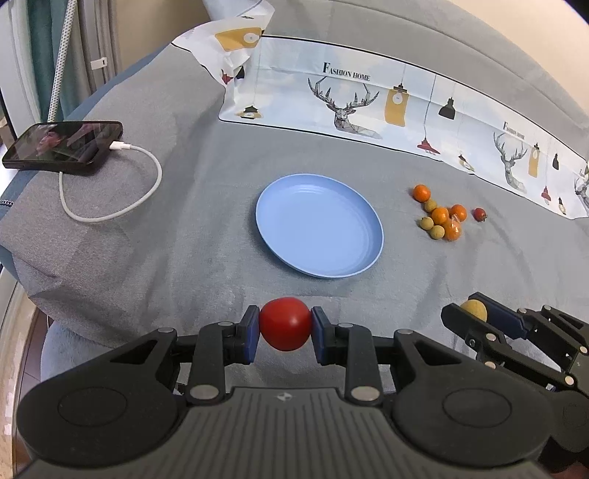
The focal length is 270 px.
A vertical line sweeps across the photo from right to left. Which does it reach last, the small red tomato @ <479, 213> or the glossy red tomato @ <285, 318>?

the glossy red tomato

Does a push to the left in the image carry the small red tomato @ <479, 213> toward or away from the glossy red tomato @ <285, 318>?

toward

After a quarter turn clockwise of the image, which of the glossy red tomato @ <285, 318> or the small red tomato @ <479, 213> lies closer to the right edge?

the small red tomato

